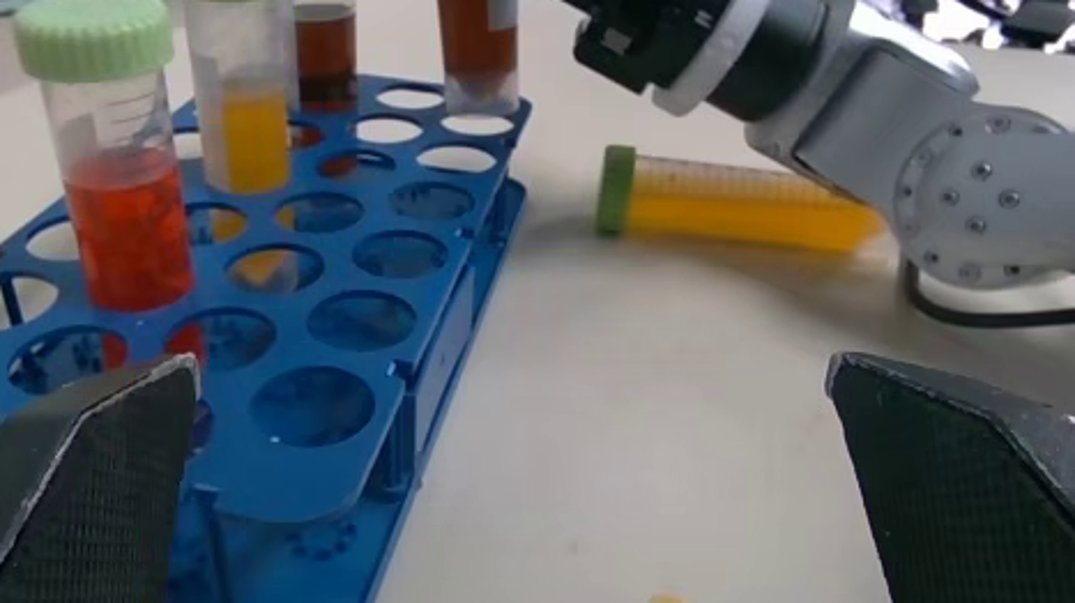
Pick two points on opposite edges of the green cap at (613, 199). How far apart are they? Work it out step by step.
True span ≈ 3.6 cm
Endpoints: (608, 234), (622, 145)
Span in the image = √((622 - 608)² + (234 - 145)²) = 90 px
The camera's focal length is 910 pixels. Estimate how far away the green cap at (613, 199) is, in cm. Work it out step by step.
Distance from the camera = focal length · true span / span in the image = 910 · 3.6 / 90 = 36.4 cm
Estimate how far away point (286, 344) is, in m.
0.222
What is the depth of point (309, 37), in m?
0.333
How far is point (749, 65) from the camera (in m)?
0.297
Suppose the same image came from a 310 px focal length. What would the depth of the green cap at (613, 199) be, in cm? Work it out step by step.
Distance from the camera = focal length · true span / span in the image = 310 · 3.6 / 90 = 12.4 cm
